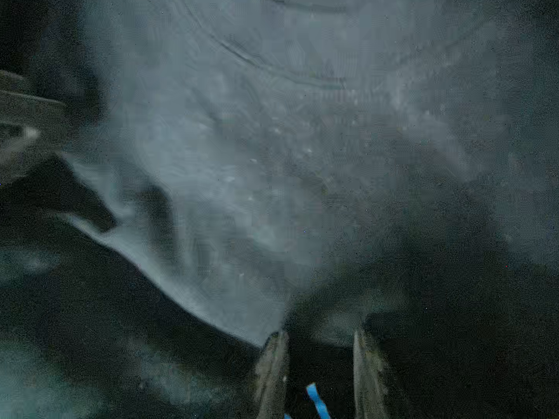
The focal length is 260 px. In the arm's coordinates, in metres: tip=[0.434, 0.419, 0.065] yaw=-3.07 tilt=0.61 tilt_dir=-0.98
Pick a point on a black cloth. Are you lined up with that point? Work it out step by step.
Black cloth: at (272, 134)
Where the gripper would land if lowered vertically: (319, 340)
Offset right in the image ≈ -0.017 m
Offset up in the image ≈ 0.070 m
Image right, in the arm's axes = (cos(yaw), sin(yaw)) = (cos(-3.07), sin(-3.07)) = (-0.997, -0.072)
Image up, in the arm's axes = (-sin(yaw), cos(yaw)) = (0.072, -0.997)
Move = offset right × image right + offset up × image up = -0.017 × (-0.997, -0.072) + 0.070 × (0.072, -0.997) = (0.022, -0.069) m
New position = tip + move = (0.434, 0.419) + (0.022, -0.069) = (0.456, 0.350) m
Distance to move = √(0.022² + (-0.069)²) = 0.072 m
Lined up (within 0.02 m)? 0.072 ≥ 0.02, so no
